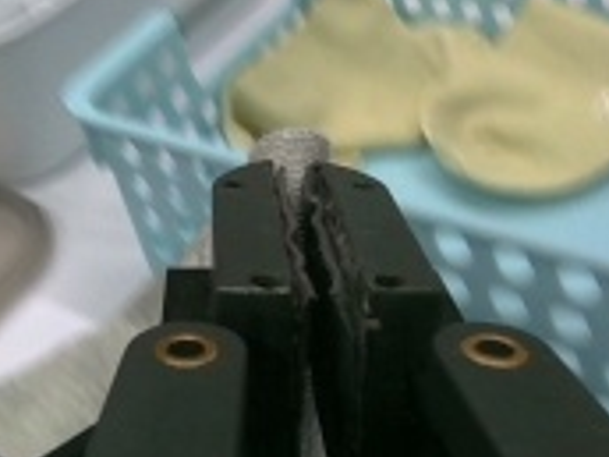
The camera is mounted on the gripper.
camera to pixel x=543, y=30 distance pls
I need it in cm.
33.9 cm
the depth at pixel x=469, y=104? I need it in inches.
12.9 in
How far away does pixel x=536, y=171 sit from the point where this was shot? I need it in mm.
305 mm
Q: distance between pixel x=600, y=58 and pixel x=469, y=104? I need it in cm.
5.5 cm
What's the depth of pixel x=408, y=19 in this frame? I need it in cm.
38.8 cm
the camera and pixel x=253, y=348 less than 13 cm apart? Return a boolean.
true
